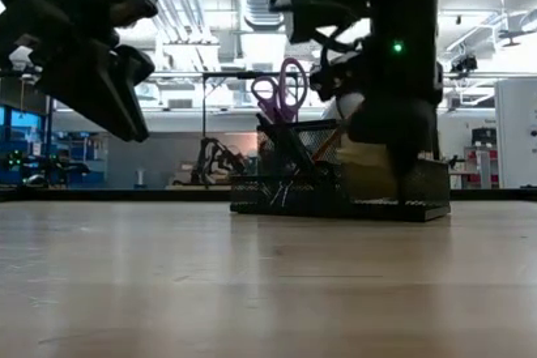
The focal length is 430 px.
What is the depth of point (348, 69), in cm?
37.6
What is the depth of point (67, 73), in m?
0.329
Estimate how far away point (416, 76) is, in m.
0.360
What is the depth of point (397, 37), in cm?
35.2
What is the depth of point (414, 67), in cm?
35.8
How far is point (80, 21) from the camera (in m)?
0.337
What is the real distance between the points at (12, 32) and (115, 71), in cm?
11.1
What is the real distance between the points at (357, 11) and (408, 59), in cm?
6.0
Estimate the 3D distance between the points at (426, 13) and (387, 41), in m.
0.036
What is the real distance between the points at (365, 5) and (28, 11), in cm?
24.9
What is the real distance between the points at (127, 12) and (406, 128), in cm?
24.8
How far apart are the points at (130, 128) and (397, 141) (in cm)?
20.6
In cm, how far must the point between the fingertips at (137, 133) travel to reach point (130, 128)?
1.5
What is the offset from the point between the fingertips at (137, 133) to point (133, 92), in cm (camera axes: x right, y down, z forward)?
-1.1, -3.7, 2.5
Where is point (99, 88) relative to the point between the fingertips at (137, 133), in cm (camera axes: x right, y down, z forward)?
-2.5, -3.6, -1.8
